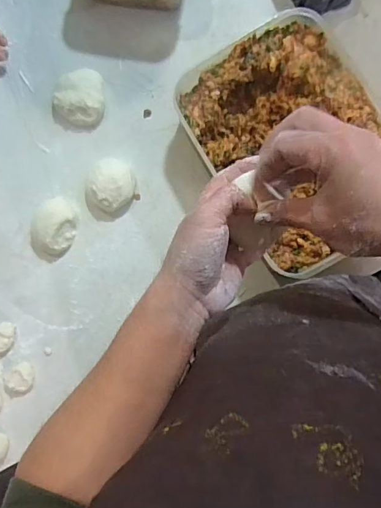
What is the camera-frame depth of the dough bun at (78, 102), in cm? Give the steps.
Edges: (81, 68), (81, 128)
True span parallel to the image plane ≈ 9.0 cm
Span in the image = 128 - 68 = 60 px
Focal length ≈ 440 px
Distance = focal length × true span / span in the image = 440 × 9.0 / 60 = 66.0 cm
